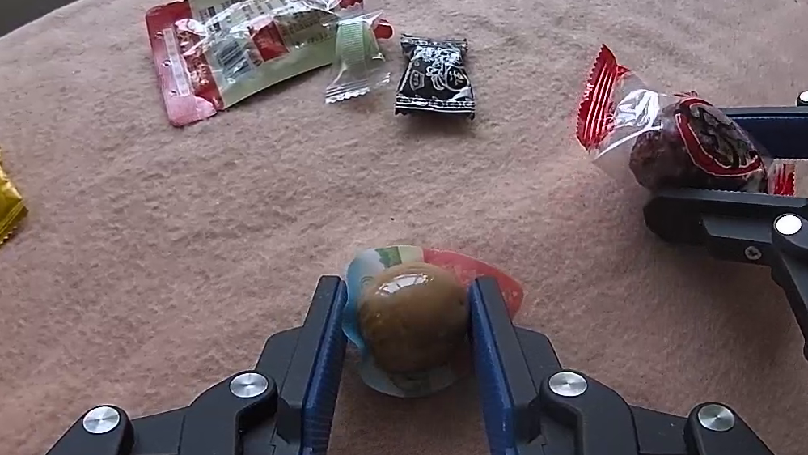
The camera is separated from the brown egg-shaped snack at (415, 320) by 4.1 inches.
The true width of the brown egg-shaped snack at (415, 320) is 1.0 inches.
